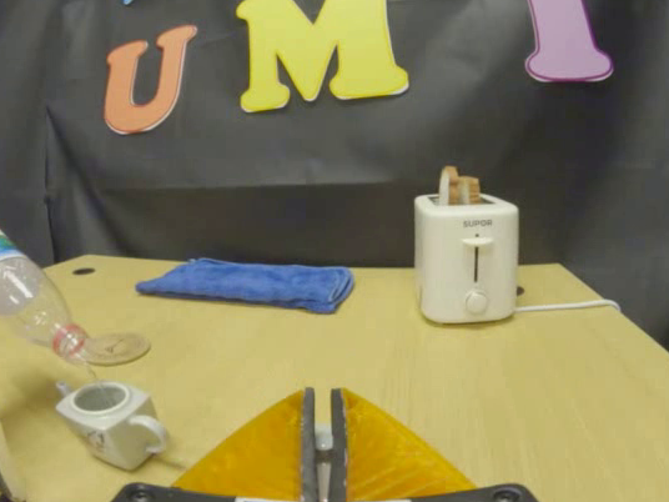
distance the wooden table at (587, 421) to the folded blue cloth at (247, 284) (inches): 20.8
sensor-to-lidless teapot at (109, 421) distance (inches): 8.1
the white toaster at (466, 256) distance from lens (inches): 17.9
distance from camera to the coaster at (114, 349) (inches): 16.7
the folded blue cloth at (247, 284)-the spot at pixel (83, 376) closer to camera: spot at pixel (83, 376)
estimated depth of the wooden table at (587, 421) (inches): 9.8
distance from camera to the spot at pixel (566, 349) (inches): 14.9
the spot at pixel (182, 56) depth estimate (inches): 32.5
